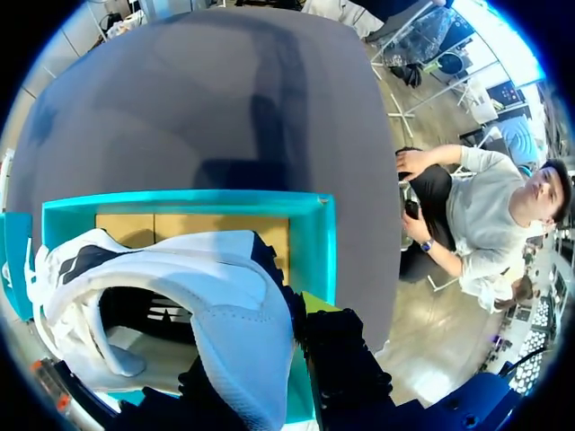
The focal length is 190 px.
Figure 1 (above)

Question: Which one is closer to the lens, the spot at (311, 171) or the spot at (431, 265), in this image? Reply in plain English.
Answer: The nearer to the camera, of the spot at (311, 171) and the spot at (431, 265), is the spot at (311, 171).

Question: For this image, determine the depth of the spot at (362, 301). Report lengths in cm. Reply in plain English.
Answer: The camera is separated from the spot at (362, 301) by 31.9 centimeters.

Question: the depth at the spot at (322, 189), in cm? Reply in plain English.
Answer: Seen from the camera, the spot at (322, 189) lies at a depth of 30.7 centimeters.

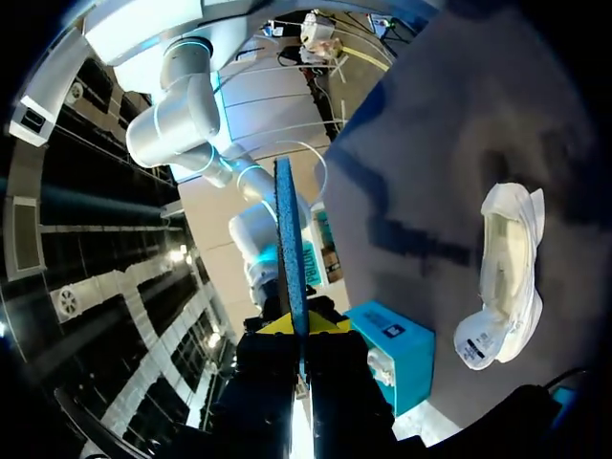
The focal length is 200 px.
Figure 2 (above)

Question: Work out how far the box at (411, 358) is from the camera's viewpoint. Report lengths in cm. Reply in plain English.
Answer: The range from the camera to the box at (411, 358) is 38.7 centimeters.

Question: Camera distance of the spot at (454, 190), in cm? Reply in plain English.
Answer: The spot at (454, 190) is at a depth of 28.9 centimeters.

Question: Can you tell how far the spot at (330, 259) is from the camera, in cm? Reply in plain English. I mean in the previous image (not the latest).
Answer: The spot at (330, 259) lies at roughly 15.4 centimeters from the camera.

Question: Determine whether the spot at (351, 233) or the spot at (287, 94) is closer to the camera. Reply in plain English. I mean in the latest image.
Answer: Between the spot at (287, 94) and the spot at (351, 233), the nearer to the camera turns out to be the spot at (351, 233).

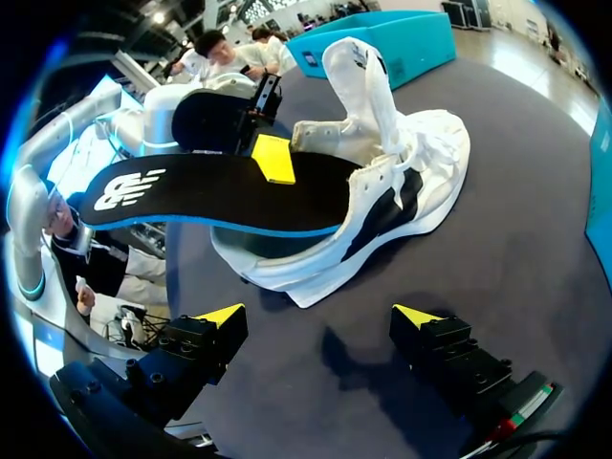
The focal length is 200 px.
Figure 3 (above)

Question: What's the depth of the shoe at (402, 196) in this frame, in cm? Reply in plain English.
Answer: From where the picture was taken, the shoe at (402, 196) is about 15.3 centimeters away.

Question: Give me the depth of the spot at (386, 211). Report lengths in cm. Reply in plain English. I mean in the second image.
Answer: Relative to the camera, the spot at (386, 211) sits at a depth of 53.3 centimeters.

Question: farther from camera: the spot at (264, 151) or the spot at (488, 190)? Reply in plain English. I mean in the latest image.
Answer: As for the spot at (264, 151) and the spot at (488, 190), the farther away is the spot at (488, 190).

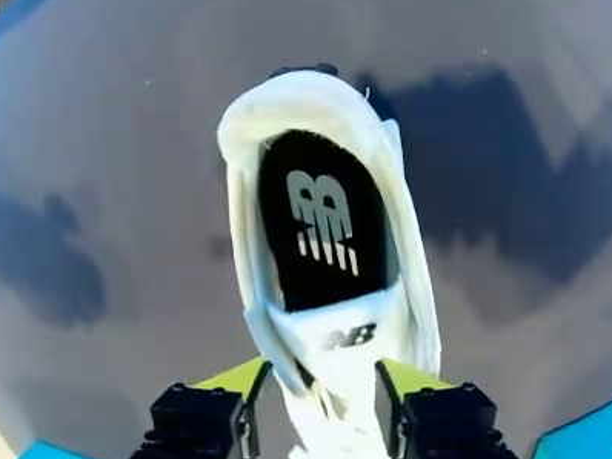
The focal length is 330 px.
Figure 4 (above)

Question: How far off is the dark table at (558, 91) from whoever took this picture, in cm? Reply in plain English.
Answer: The camera's distance to the dark table at (558, 91) comes out to 16.7 centimeters.

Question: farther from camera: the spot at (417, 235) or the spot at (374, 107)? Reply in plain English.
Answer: Looking at the spot at (417, 235) and the spot at (374, 107), the one further back is the spot at (374, 107).

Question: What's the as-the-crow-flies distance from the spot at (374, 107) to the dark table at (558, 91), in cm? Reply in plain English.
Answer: distance from the spot at (374, 107) to the dark table at (558, 91) is roughly 14.4 centimeters

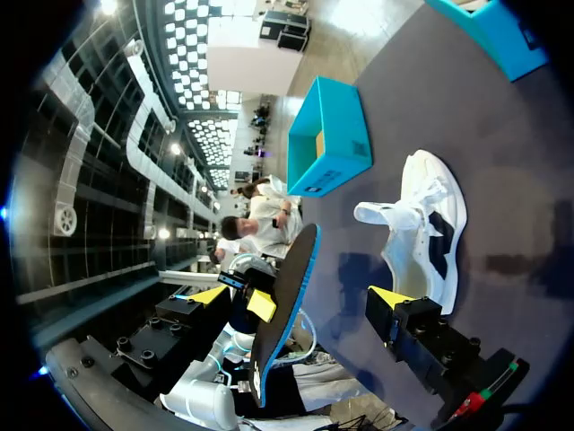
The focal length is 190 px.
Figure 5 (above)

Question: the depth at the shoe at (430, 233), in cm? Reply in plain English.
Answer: The shoe at (430, 233) appears at a camera distance of 21.4 centimeters.

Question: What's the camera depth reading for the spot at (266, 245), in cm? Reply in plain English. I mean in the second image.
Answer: The depth at the spot at (266, 245) is 40.5 centimeters.

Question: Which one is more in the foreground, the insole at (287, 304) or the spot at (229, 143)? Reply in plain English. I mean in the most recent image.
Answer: Of the two, the insole at (287, 304) and the spot at (229, 143), the one nearest the camera is the insole at (287, 304).

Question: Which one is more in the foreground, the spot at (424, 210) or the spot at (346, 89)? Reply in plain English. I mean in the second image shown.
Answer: Checking the spot at (424, 210) against the spot at (346, 89), the one with less depth is the spot at (424, 210).

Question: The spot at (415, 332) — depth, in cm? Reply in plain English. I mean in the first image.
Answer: The spot at (415, 332) has a depth from the camera of 133.8 centimeters.

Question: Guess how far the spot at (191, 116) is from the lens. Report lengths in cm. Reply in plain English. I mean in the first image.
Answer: From the lens, the spot at (191, 116) is about 26.3 centimeters away.

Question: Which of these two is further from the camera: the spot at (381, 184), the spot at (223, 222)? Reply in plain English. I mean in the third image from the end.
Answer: Between the spot at (381, 184) and the spot at (223, 222), the one lying at greater depth is the spot at (381, 184).

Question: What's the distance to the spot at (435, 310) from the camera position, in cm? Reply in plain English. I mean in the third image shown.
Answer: From the lens, the spot at (435, 310) is about 15.4 centimeters away.

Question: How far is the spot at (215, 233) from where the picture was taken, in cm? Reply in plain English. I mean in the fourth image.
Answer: Relative to the camera, the spot at (215, 233) sits at a depth of 21.7 centimeters.

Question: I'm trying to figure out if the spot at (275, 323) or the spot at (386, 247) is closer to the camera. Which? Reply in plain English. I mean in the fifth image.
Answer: Between the spot at (275, 323) and the spot at (386, 247), the one that comes first in depth is the spot at (275, 323).

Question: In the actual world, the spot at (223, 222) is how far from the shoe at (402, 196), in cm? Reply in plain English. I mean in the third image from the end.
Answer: Between the spot at (223, 222) and the shoe at (402, 196), the distance is 13.2 centimeters.

